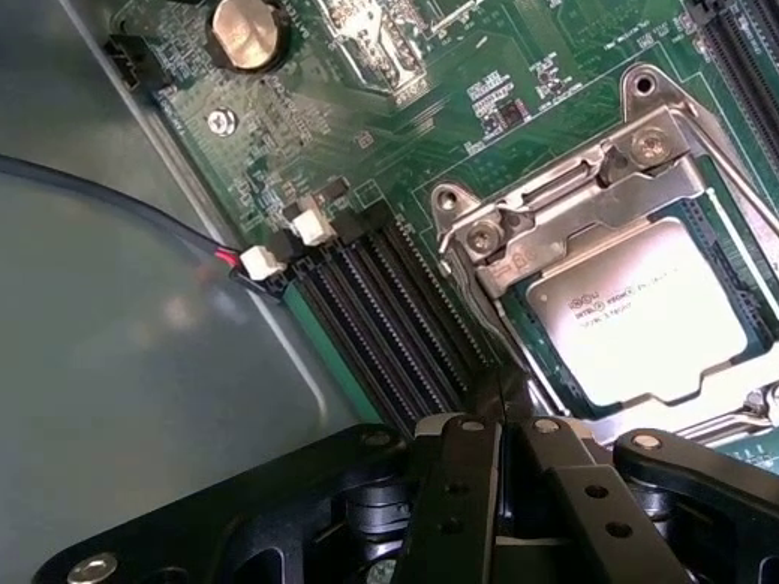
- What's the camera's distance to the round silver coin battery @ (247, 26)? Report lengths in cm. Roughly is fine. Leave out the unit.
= 16
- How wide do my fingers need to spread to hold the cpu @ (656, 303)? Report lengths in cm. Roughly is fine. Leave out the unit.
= 4
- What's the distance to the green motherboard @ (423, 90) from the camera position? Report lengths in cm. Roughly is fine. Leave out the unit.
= 15
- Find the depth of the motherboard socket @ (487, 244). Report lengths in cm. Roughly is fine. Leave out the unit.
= 15
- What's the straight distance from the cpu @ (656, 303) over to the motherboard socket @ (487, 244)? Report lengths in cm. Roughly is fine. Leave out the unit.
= 4
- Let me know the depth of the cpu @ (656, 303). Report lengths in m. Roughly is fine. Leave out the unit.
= 0.14
